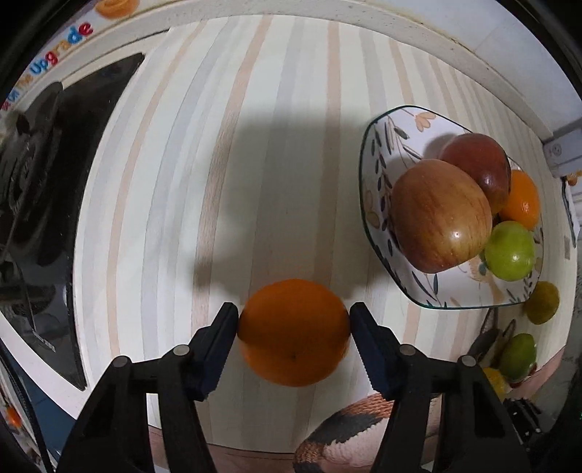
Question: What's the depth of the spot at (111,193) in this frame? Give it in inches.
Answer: 5.5 inches

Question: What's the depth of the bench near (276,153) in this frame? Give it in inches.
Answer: 5.9 inches

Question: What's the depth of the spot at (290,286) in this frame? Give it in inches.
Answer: 4.2 inches

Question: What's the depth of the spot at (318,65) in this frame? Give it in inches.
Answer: 6.3 inches

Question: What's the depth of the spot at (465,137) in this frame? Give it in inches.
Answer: 4.2 inches

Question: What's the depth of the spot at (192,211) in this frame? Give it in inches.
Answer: 5.7 inches

